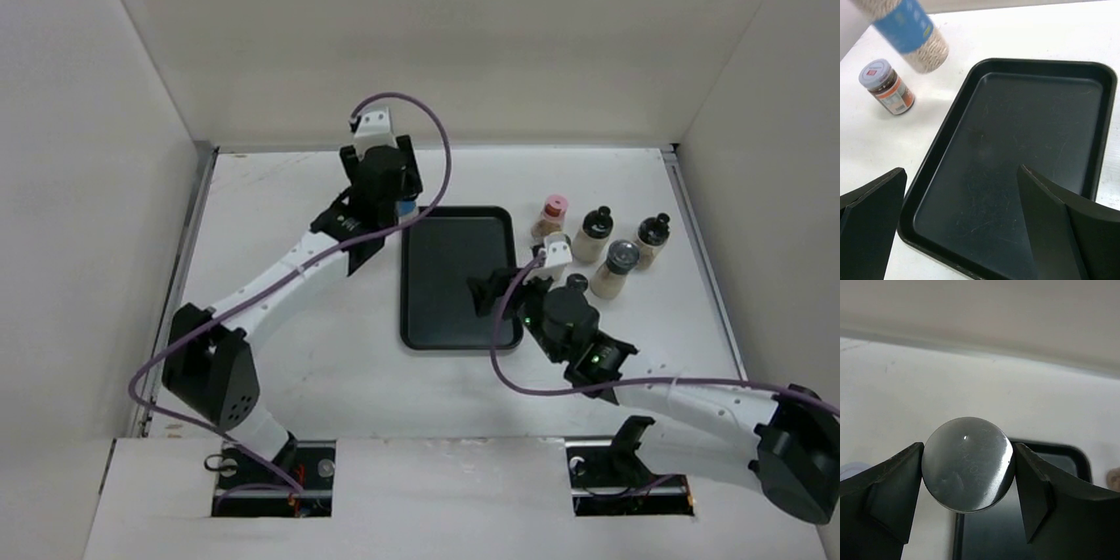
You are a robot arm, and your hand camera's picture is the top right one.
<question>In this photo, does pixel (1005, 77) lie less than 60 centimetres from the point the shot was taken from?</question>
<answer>Yes</answer>
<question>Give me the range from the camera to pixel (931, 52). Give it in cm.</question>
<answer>28.5 centimetres</answer>
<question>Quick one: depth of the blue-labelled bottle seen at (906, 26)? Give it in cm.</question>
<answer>24.8 centimetres</answer>
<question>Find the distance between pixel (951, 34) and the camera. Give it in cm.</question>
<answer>55.4 centimetres</answer>
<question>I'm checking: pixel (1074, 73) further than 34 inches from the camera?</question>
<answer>No</answer>
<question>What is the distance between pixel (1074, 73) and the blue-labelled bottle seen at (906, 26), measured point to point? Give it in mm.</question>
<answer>268 millimetres</answer>
